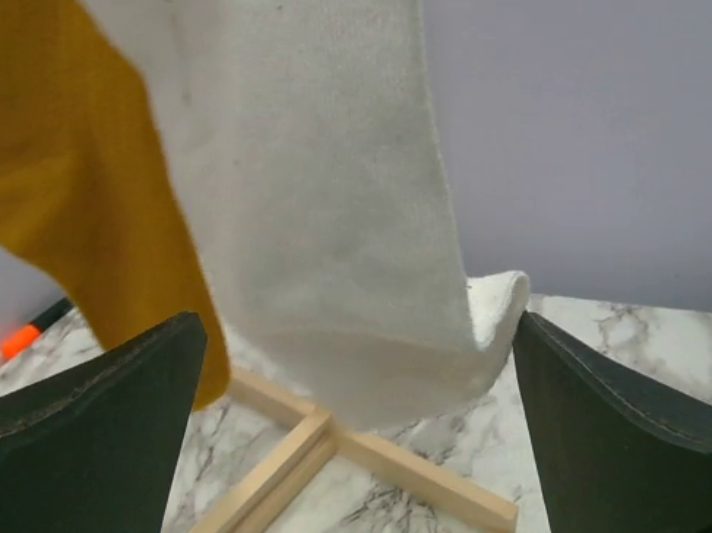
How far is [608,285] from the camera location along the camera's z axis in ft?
1.959

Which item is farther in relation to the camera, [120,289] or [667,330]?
[667,330]

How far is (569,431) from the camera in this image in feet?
0.348

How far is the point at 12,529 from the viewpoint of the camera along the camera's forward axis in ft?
0.250

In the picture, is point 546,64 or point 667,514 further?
point 546,64

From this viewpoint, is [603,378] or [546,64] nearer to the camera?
[603,378]

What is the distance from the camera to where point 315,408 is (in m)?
0.393

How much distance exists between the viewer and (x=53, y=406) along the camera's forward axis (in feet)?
0.292

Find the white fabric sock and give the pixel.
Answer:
(307, 145)

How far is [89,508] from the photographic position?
0.314 ft

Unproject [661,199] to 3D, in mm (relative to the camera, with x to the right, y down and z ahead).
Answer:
(297, -65, 540)

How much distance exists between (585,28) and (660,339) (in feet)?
0.932

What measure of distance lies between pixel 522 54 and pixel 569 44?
0.041m

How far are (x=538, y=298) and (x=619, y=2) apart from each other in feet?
0.915

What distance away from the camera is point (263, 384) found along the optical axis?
0.447 metres

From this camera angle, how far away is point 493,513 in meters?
0.338

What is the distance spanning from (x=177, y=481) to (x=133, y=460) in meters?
0.319

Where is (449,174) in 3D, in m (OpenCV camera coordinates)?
(0.097, -0.095, 0.586)
